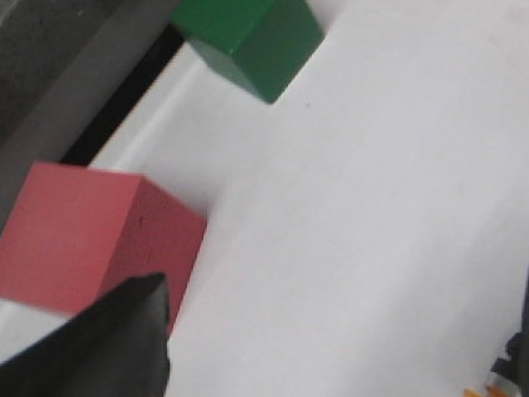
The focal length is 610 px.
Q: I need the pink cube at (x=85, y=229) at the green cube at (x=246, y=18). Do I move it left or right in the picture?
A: Right.
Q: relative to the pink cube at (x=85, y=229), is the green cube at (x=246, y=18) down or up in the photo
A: Up.
